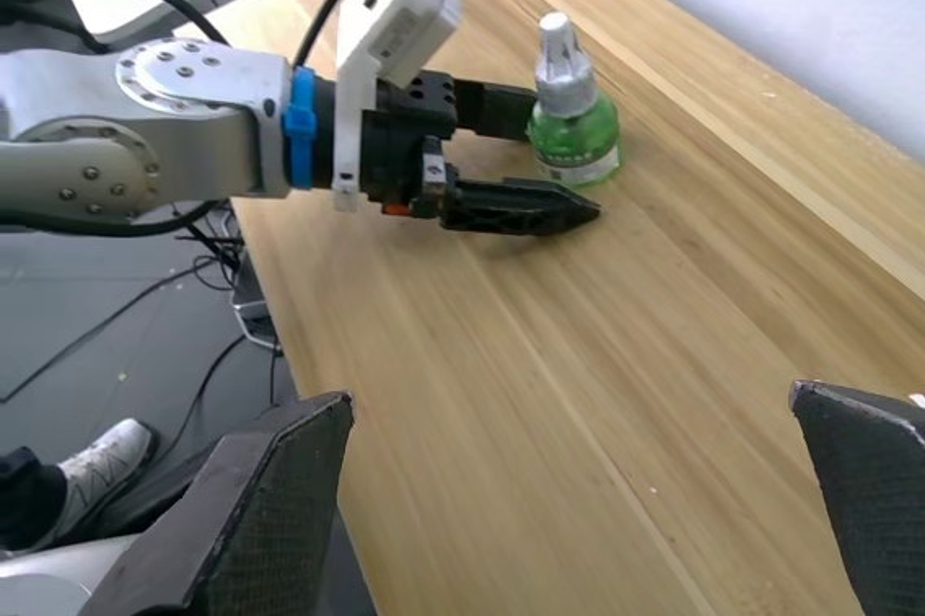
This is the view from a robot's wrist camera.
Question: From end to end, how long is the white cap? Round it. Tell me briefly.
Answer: Around 4 cm, longest side.

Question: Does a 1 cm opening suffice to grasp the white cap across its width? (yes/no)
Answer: no

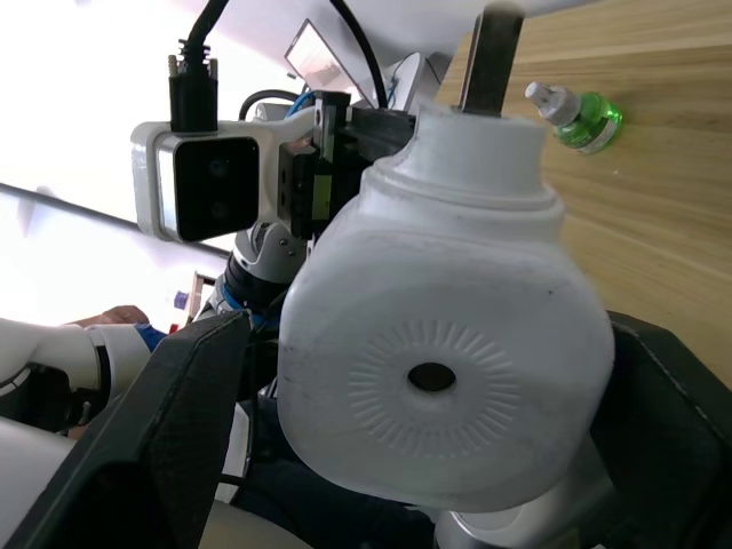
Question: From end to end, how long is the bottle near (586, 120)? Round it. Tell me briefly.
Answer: Around 6 cm, longest side.

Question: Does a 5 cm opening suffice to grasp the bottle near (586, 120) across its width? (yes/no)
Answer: yes

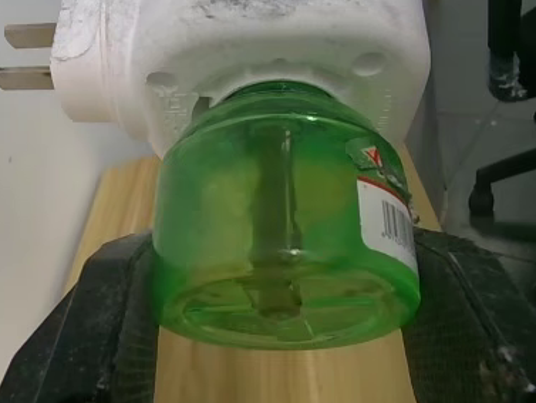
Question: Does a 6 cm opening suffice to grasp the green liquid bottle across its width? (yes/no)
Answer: yes

